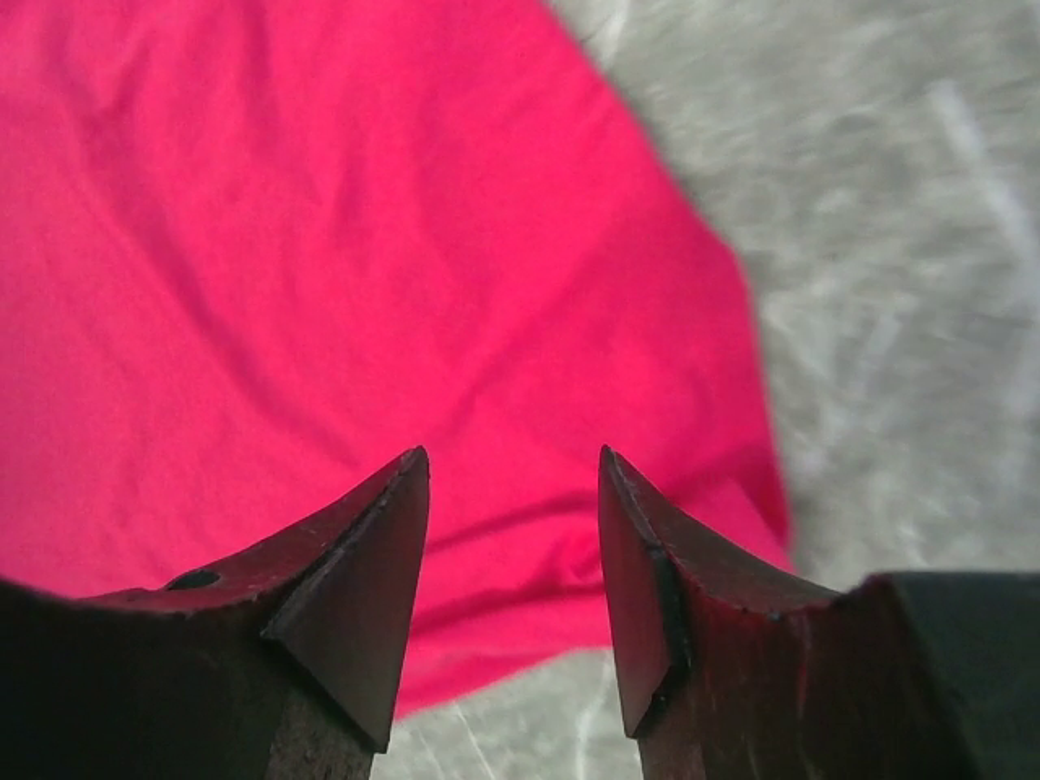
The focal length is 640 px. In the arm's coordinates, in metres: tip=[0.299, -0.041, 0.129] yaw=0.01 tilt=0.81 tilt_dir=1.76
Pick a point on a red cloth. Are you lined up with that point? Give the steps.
Red cloth: pixel (322, 236)
Spot straight below the gripper: (577, 408)
Gap right in the image ≈ -0.111 m
Gap up in the image ≈ 0.074 m
Image right, in the arm's axes = (cos(yaw), sin(yaw)) = (cos(0.01), sin(0.01)) = (1.000, 0.010)
Image up, in the arm's axes = (-sin(yaw), cos(yaw)) = (-0.010, 1.000)
Move = gap right × image right + gap up × image up = -0.111 × (1.000, 0.010) + 0.074 × (-0.010, 1.000) = (-0.112, 0.073) m
Target = tip + move = (0.299, -0.041) + (-0.112, 0.073) = (0.187, 0.032) m
Length of the move = √((-0.112)² + 0.073²) = 0.134 m
Lined up (within 0.02 m)? 0.134 ≥ 0.02, so no
